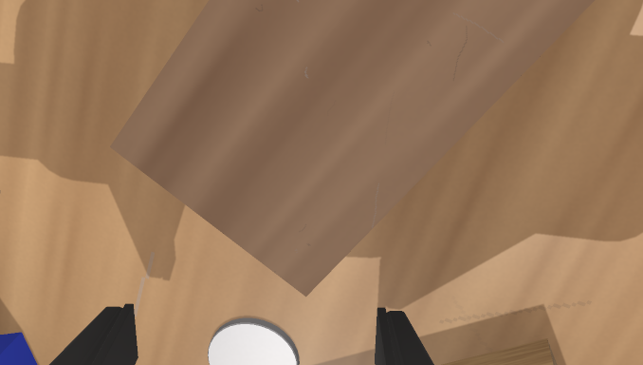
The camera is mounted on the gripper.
<question>Please compare the coin at (254, 357) and pixel (487, 130) and say which is nearer to the camera.</question>
<answer>Pixel (487, 130)</answer>
<question>I want to know how far pixel (60, 223) is from the camera. A rough figure will do.</question>
<answer>13 cm</answer>
<question>Where along the depth axis is pixel (43, 160), counting from the camera? A rough figure will do.</question>
<answer>12 cm</answer>
<question>How far away from the viewer does pixel (18, 355) sit? A rough figure will do.</question>
<answer>14 cm</answer>
<question>how far is it pixel (43, 160) to the coin at (254, 357)
A rough figure will do.</question>
<answer>5 cm</answer>
